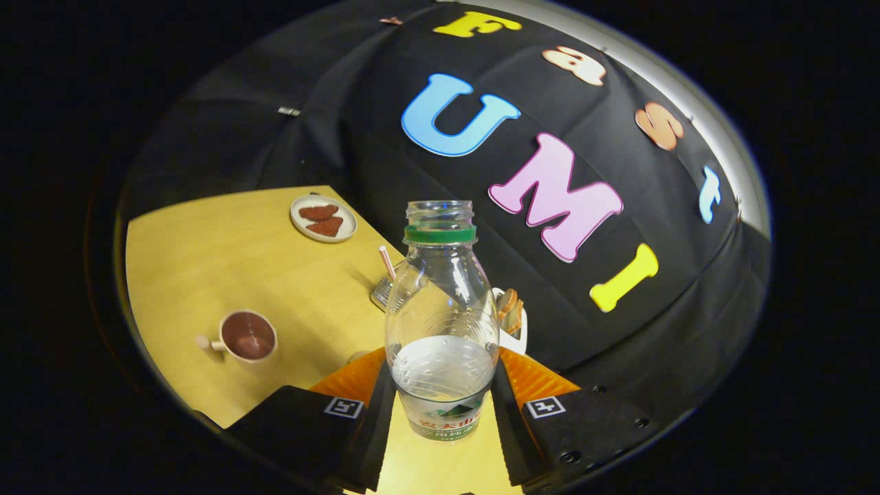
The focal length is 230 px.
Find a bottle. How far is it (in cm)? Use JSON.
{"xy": [441, 331], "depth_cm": 9.0}
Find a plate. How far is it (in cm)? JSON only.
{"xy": [345, 235], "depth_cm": 59.4}
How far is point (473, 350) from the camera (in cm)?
9.1
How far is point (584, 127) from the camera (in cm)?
47.4
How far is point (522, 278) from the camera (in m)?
0.668
